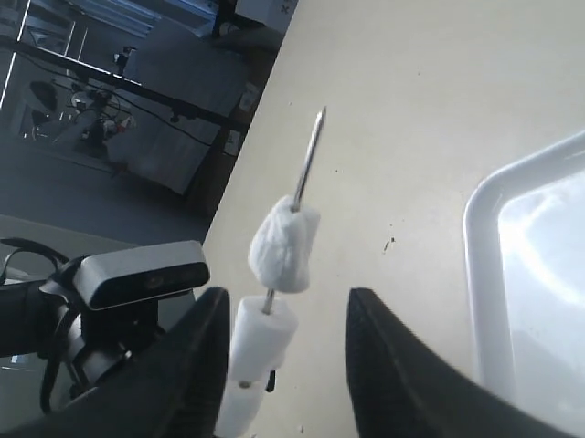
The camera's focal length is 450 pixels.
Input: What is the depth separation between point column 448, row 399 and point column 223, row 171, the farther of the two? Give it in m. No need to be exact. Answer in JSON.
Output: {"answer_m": 1.8}
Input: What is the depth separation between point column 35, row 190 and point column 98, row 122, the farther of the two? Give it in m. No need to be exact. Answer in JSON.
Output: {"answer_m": 0.9}
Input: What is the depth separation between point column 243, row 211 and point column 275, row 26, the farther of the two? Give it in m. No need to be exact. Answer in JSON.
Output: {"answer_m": 0.8}
